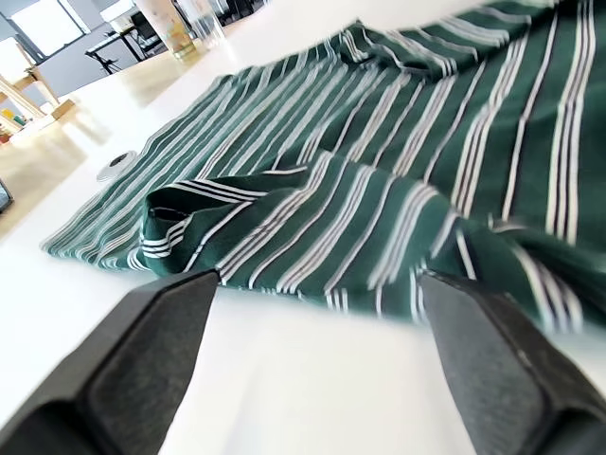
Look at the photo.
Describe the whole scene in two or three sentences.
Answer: A dark green garment with pale stripes is spread out on a white table, with some of its fabric bunched up near the camera. Two dark gripper fingers reach in from the bottom of the picture, held apart. In the blurry background are a few containers, a wooden object and what looks like an office or lab room.
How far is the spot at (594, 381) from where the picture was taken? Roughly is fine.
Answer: 9 centimetres
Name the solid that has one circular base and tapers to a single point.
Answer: A cone
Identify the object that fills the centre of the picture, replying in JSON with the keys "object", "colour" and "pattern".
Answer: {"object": "garment", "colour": "dark green", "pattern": "pale stripes"}
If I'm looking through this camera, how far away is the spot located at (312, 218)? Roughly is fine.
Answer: 17 centimetres
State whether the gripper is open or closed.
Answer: Open
